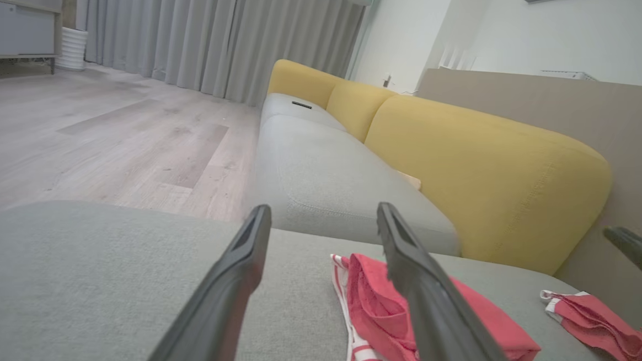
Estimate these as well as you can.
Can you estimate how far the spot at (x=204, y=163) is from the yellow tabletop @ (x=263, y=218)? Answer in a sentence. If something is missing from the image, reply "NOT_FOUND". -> NOT_FOUND
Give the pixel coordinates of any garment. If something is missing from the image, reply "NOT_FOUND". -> (x=372, y=310)
